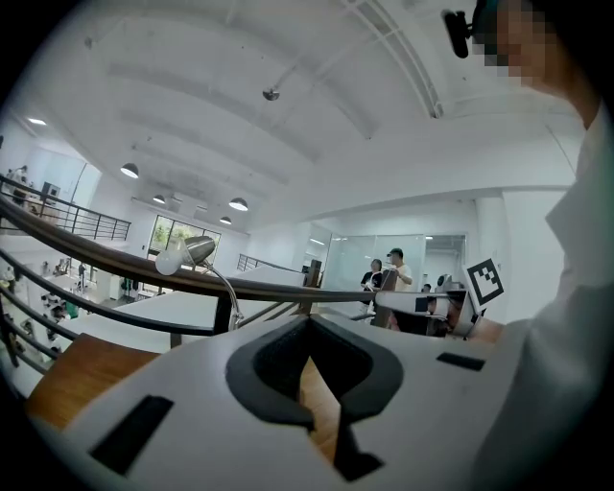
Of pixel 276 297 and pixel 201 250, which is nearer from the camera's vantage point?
pixel 201 250

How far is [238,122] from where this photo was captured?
227.6 centimetres

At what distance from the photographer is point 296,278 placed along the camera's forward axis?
99.47 inches

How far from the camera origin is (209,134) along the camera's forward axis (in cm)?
253.6

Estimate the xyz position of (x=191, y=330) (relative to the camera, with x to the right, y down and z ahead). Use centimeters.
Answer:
(-43.8, 32.0, 41.4)

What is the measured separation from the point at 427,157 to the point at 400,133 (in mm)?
689

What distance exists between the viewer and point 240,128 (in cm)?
242.2

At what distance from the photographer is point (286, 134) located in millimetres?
2587

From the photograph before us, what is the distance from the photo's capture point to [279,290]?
633 millimetres

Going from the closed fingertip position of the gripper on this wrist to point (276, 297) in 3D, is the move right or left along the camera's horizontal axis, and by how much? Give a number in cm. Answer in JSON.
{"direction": "left", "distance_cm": 14.5}

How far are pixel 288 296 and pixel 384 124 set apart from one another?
297.9cm

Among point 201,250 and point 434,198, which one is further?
point 434,198

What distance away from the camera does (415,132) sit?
58.08 inches

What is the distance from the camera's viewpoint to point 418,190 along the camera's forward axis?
1413mm

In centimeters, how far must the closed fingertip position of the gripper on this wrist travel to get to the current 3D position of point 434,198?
202.7

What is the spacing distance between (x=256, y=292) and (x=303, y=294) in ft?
0.822

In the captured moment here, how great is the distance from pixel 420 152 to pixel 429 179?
0.475 metres

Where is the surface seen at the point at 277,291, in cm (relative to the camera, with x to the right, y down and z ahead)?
(-13.2, 20.3, 62.6)

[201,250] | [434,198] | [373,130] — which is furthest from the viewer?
[373,130]

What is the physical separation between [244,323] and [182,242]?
205.3cm

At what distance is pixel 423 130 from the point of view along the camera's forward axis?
138.1 cm

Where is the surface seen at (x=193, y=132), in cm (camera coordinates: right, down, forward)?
(-275.0, -274.1, 240.8)

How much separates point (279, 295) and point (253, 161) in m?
3.970

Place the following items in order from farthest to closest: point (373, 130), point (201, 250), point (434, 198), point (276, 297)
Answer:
point (373, 130), point (434, 198), point (276, 297), point (201, 250)

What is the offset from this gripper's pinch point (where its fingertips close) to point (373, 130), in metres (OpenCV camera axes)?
(1.188, -2.134, 1.960)
